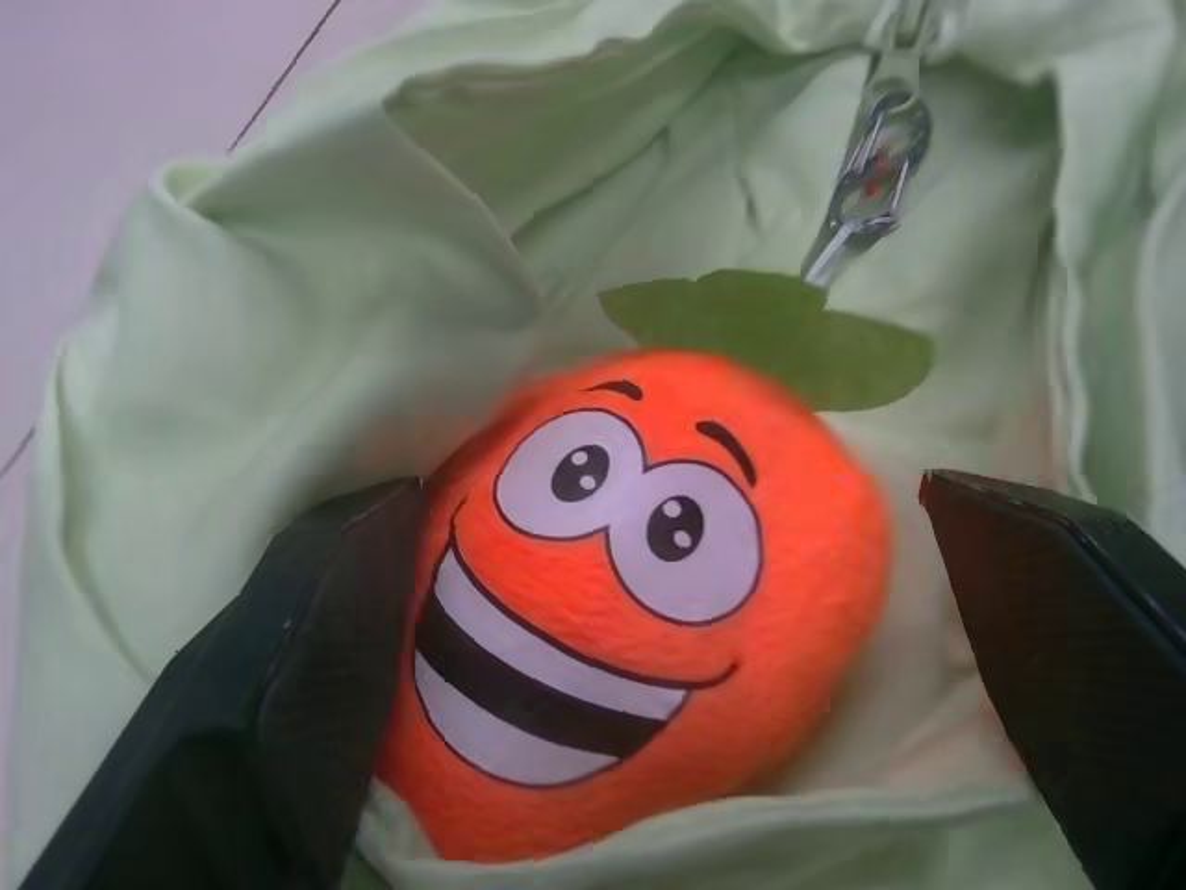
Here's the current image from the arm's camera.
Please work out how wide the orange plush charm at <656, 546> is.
0.054 metres
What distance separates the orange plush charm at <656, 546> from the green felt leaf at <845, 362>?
0.055 metres
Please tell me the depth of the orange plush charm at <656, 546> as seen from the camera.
0.087 metres
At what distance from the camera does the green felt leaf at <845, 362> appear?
0.121 metres
